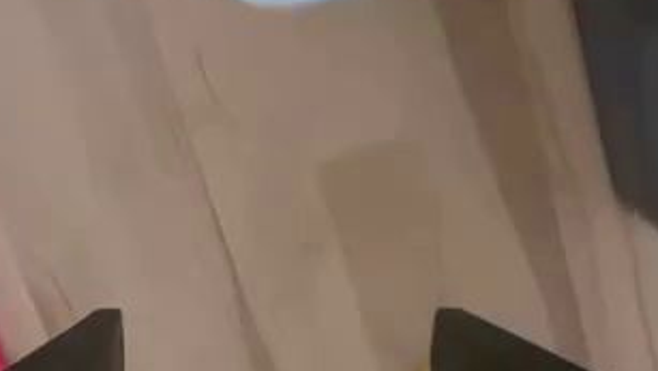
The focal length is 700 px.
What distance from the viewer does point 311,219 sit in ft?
1.000

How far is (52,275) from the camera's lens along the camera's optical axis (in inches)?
11.62

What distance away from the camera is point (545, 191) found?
315 mm

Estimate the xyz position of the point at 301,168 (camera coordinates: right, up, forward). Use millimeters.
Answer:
(-13, 7, 300)

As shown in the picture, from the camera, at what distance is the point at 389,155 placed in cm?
30.4

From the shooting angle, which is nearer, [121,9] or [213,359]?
[121,9]

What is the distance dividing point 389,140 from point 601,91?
0.089 m

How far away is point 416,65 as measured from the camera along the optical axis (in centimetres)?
29.8

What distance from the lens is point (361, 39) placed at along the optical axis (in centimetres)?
29.3

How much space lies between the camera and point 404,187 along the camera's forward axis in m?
0.307

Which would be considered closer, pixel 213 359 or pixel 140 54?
pixel 140 54

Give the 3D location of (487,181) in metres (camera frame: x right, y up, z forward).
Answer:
(0.066, 0.001, 0.311)

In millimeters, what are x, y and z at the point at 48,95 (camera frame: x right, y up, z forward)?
(-119, 39, 281)

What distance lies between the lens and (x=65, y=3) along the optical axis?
27.6 centimetres

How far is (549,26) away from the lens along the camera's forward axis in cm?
30.2

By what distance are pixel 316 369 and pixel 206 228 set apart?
84mm

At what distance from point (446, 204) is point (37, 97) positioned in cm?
18.2

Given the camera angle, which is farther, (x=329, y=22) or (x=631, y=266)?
(x=631, y=266)

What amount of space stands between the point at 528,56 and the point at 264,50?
0.355 ft

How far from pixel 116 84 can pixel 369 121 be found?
108 mm

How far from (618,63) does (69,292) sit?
25.3 cm
